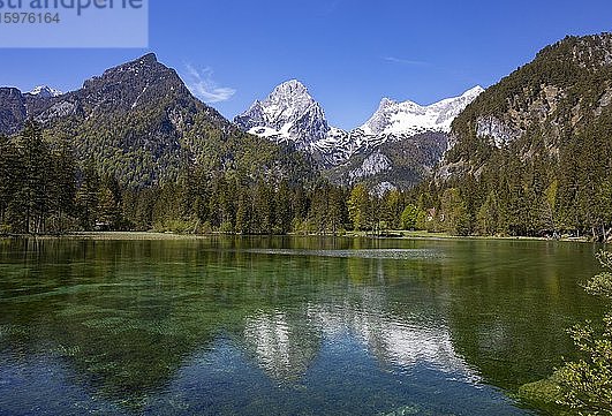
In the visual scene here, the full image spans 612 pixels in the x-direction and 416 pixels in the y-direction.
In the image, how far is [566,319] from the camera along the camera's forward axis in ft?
82.0

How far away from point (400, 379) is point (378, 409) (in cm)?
295

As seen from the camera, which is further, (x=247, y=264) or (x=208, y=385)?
(x=247, y=264)

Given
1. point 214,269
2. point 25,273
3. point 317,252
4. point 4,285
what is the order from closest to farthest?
point 4,285
point 25,273
point 214,269
point 317,252

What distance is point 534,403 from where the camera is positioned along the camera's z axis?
560 inches

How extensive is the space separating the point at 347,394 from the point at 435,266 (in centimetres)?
3979

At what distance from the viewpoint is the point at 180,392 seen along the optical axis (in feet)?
49.7

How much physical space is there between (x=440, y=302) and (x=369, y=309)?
5208 mm

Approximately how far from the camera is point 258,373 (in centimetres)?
1702

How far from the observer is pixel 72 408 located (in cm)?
1375

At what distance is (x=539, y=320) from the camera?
2482 centimetres

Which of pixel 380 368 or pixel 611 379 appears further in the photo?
pixel 380 368

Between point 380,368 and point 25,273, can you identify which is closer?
point 380,368

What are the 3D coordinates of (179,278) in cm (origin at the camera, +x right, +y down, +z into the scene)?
(-1059, 589, 4121)

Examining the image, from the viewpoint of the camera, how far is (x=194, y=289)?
35222 mm

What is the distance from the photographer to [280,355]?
19.3 m

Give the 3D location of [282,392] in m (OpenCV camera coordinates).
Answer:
(-0.71, 5.74, 15.31)

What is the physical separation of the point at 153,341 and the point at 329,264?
115 ft

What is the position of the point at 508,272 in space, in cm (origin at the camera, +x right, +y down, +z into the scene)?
(2001, 638, 4756)

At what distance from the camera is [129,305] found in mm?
28497

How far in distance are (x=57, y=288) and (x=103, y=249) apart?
38.1m

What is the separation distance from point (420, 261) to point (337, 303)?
32273mm

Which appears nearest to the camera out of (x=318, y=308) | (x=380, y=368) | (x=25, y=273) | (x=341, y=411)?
(x=341, y=411)
